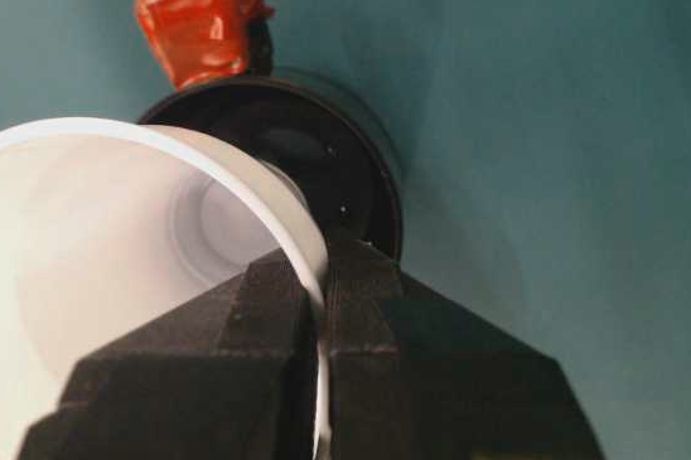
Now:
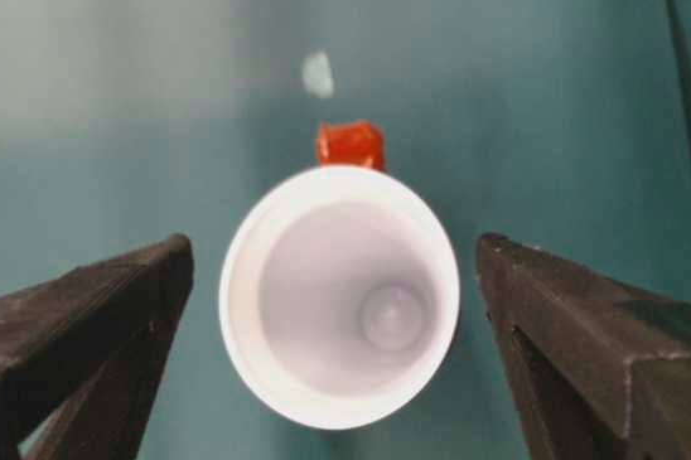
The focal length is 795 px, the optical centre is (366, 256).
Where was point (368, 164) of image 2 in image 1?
[221, 31]
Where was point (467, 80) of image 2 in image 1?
out of view
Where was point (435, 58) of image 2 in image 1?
out of view
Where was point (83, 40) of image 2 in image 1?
out of view
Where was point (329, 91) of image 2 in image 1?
out of view
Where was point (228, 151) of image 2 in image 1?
[61, 18]
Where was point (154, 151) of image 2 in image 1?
out of view
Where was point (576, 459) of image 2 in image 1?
on the gripper
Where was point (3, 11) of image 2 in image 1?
out of view
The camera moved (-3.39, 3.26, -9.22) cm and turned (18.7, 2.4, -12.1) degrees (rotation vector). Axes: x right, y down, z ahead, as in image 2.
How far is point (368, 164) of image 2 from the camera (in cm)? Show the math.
Match in image 1: (221, 31)
Lens distortion: small
With the camera's turn undone = (221, 31) rotated by (-18.7, -2.4, 12.1) degrees = (215, 266)
Parallax in x = 215 - 368 = -153 px
Pixels from centre = 215 - 366 = -151 px
Depth = (focal length * move right - pixels from centre * move ahead) / parallax = (795 * (-3.39) - (-151) * (-9.22)) / (-153) = (-2695.05 - 1392.22) / (-153) = -4087.27 / (-153) = 26.7 cm
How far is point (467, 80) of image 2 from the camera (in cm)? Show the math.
Match in image 1: out of view, so can't triangulate
Depth by eye: about 33.6 cm
